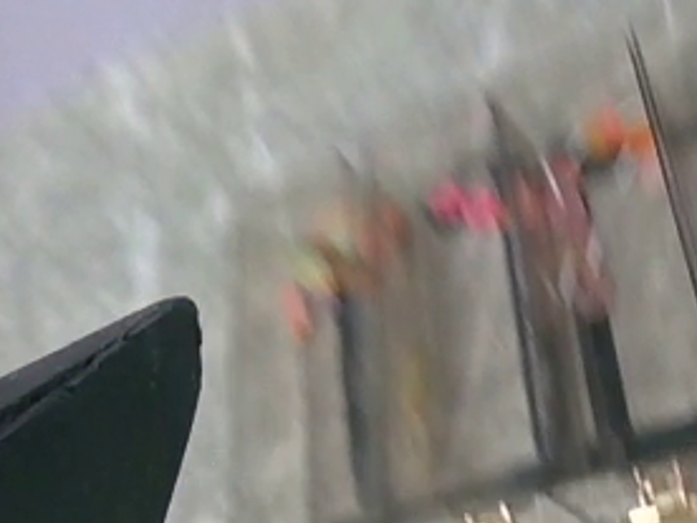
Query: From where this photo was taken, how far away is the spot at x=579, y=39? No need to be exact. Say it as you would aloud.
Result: fifty-nine centimetres
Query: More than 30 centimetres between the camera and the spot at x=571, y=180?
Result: yes
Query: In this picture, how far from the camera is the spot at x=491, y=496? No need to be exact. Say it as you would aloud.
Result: forty-nine centimetres
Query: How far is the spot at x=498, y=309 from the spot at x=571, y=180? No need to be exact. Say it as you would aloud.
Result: eight centimetres
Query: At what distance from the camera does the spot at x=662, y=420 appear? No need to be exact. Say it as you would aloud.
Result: forty-five centimetres
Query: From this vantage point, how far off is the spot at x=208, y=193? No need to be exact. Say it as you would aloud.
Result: seventy centimetres
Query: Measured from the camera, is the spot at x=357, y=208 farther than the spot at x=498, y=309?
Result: yes
